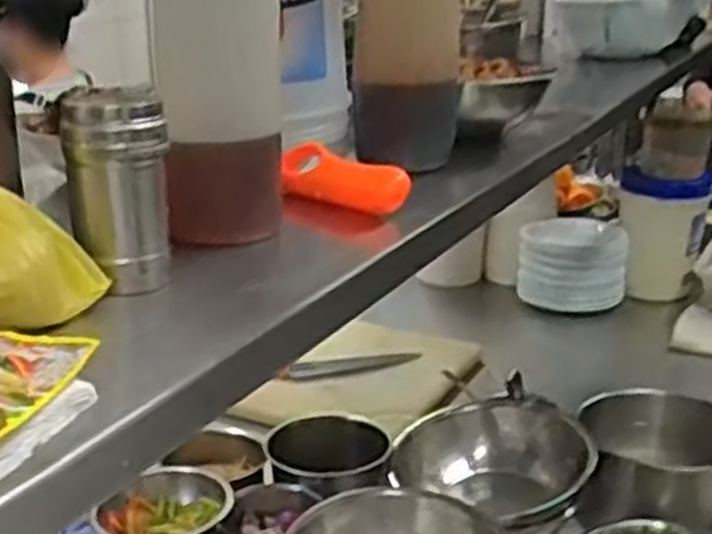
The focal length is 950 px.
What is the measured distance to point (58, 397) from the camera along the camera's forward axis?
34.5cm

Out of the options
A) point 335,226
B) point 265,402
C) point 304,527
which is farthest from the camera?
point 265,402

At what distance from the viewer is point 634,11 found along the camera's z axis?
1.261 meters

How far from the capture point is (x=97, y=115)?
0.452 metres

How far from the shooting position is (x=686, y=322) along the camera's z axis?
69.15 inches

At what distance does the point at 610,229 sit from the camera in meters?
1.957

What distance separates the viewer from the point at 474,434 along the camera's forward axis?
115.4 cm

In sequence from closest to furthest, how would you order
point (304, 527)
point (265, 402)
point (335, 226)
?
point (335, 226) < point (304, 527) < point (265, 402)

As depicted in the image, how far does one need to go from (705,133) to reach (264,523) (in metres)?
1.207

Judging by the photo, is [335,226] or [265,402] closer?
[335,226]

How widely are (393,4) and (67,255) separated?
36.8 centimetres

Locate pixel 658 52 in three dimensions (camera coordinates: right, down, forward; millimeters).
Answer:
(396, -279, 1377)

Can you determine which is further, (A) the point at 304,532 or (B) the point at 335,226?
(A) the point at 304,532

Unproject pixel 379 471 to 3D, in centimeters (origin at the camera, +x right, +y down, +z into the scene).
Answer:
(2.5, 24.2, 110.7)

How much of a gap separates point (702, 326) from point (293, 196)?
1.263 meters

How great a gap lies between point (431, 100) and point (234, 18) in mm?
215

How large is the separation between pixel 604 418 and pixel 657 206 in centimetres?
80.7

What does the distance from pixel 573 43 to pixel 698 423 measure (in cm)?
53.8

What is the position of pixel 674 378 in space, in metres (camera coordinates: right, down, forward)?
(0.500, 0.184, 1.580)

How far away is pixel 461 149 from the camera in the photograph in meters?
0.845

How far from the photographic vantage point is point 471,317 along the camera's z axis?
6.508 feet

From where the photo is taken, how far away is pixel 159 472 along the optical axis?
1.026 m
